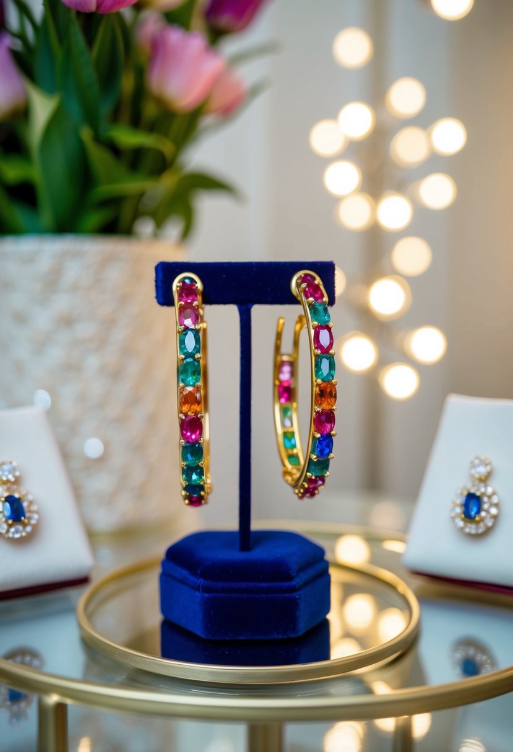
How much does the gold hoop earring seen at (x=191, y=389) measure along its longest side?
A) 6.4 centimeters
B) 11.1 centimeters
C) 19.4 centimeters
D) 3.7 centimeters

A

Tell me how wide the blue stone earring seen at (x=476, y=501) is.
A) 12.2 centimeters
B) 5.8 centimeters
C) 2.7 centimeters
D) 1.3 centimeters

D

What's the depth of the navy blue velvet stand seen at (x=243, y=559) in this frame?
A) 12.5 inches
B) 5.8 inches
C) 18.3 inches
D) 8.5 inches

A

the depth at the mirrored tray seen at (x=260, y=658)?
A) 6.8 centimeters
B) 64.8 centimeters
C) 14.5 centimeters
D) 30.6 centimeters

D

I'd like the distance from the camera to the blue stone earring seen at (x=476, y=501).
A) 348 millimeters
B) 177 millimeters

A

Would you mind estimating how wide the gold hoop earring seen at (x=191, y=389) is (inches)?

0.3 inches.

